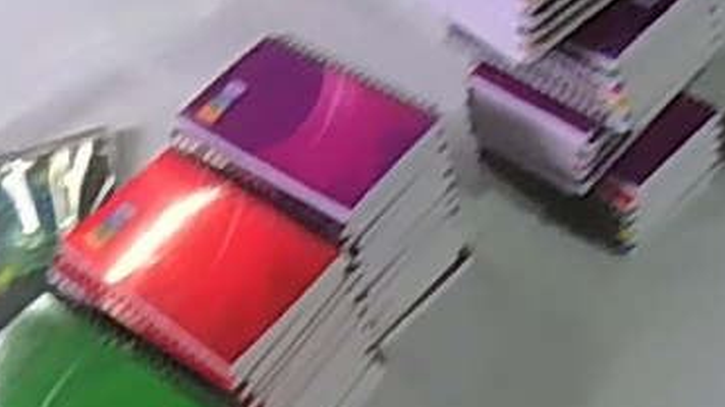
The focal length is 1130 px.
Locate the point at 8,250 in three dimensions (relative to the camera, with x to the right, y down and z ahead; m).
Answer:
(-0.232, 0.031, 0.764)

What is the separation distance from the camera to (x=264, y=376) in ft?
1.82

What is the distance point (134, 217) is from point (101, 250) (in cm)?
2.6

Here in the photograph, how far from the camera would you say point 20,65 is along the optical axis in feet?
2.86

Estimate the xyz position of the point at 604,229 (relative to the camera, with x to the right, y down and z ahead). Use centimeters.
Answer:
(15.1, 1.6, 70.0)

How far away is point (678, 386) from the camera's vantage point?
71.4cm

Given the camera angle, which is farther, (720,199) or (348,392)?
(720,199)

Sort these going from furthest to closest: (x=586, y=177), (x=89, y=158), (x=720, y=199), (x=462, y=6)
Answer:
(x=89, y=158), (x=720, y=199), (x=586, y=177), (x=462, y=6)

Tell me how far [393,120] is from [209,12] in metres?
0.32

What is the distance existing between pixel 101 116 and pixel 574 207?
34.6 cm

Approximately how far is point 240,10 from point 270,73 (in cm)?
24.5

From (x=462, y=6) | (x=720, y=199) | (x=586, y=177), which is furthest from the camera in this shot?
(x=720, y=199)

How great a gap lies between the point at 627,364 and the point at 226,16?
0.40 meters

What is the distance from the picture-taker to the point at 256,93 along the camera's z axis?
63.8 cm

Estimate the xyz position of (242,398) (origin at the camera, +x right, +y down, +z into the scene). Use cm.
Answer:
(-5.6, 9.2, 54.4)

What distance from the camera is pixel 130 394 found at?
1.743ft

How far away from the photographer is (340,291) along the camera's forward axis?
1.925ft

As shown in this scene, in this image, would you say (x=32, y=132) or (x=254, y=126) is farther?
(x=32, y=132)

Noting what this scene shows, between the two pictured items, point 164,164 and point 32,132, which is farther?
point 32,132

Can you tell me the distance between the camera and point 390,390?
658 millimetres

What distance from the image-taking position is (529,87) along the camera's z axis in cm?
62.1

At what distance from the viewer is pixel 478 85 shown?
25.88 inches

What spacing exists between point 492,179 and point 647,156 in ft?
0.37
